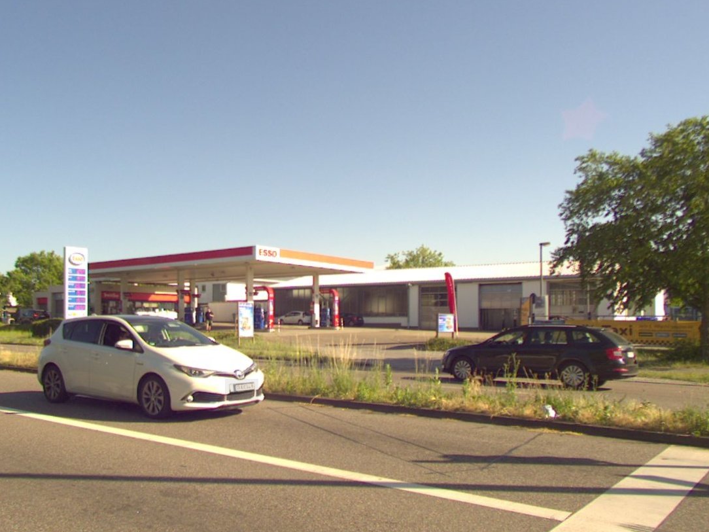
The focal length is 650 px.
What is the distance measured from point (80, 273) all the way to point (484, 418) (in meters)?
41.7

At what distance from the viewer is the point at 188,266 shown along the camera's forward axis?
49.1 meters

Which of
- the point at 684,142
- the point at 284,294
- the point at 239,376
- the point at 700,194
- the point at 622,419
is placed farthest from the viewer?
the point at 284,294

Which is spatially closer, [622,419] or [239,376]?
[622,419]

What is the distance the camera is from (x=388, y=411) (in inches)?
386

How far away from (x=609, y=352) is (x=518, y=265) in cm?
5564

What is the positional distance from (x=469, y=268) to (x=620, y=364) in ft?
189

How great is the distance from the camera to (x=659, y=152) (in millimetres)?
22893

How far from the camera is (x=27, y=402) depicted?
408 inches

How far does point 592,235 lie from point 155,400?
19.4m

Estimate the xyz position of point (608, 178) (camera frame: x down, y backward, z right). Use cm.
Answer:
(-293, -2480, 881)

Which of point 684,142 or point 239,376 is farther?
point 684,142

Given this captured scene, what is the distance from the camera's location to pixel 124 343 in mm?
9997

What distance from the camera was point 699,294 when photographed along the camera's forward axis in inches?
969

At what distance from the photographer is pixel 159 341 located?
422 inches

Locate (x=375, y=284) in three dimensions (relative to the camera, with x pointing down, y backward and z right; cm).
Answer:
(187, -6779, 197)

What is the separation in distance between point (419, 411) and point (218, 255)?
39.4 metres

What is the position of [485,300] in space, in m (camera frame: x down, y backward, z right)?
(3.07, -61.36, 11.58)

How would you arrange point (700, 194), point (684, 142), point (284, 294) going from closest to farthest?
point (700, 194) < point (684, 142) < point (284, 294)

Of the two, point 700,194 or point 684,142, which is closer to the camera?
point 700,194

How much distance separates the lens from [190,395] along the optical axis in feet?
28.1

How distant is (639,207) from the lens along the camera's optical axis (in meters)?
27.1

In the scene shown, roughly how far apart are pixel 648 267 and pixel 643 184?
3102 millimetres
